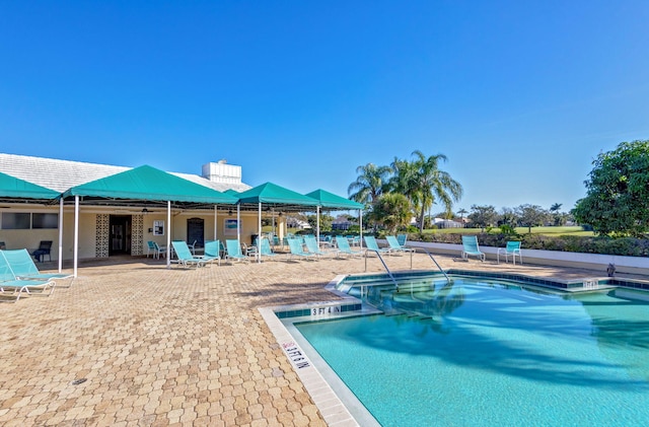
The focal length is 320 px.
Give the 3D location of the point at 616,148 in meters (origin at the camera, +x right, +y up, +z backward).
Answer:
(11.22, 2.50, -12.14)

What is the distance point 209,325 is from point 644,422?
5391 millimetres

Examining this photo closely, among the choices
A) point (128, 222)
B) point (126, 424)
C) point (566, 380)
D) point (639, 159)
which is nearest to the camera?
point (126, 424)

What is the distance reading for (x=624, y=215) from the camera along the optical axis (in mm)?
11695

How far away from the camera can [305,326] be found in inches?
230

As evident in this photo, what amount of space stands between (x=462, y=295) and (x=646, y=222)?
8.65 metres

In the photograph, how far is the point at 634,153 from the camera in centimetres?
1152

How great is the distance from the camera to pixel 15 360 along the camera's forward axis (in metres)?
3.70

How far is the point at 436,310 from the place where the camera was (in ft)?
23.7

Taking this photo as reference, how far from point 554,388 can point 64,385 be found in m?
5.41

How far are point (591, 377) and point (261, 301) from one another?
213 inches

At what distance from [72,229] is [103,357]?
1536cm

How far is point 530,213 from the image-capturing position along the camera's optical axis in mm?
76812

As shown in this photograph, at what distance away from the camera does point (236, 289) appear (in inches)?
309

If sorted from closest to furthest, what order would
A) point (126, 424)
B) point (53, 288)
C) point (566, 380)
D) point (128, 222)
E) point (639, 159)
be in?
point (126, 424) < point (566, 380) < point (53, 288) < point (639, 159) < point (128, 222)

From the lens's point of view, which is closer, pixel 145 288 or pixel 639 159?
pixel 145 288

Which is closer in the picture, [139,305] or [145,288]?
[139,305]

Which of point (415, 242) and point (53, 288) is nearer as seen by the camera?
point (53, 288)

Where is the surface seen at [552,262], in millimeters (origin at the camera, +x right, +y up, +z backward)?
(9208, -1969, -12758)

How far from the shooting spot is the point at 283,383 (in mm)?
3156

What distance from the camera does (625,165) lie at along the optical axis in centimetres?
1173

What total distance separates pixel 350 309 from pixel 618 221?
11895mm

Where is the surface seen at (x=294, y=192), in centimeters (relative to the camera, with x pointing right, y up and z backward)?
(-141, 100, -1487)
